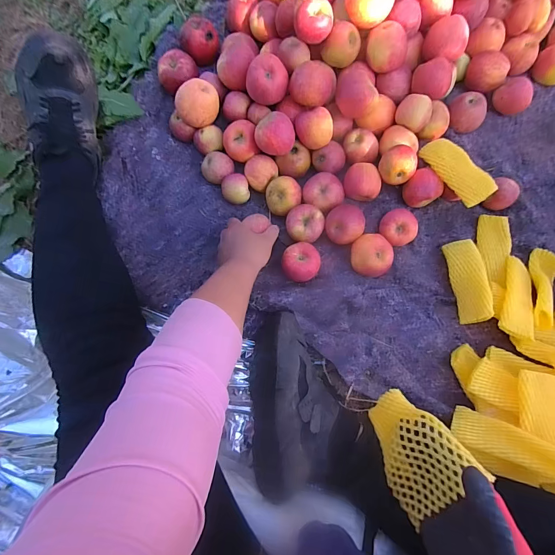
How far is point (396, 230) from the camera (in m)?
0.605
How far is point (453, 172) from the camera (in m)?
0.586
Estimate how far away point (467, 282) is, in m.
0.568
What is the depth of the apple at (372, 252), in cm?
62.0
